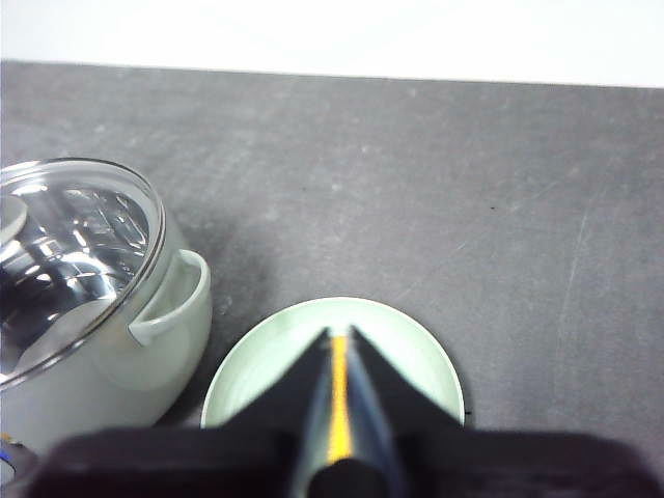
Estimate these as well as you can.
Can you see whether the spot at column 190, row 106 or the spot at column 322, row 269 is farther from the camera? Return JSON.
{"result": "spot at column 190, row 106"}
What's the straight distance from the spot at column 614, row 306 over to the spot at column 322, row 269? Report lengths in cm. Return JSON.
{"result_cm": 27.4}
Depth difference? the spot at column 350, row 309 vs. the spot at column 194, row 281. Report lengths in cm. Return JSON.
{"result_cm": 6.2}
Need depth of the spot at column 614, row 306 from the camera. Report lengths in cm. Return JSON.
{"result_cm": 42.0}
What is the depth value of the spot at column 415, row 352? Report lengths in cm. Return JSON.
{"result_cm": 39.5}
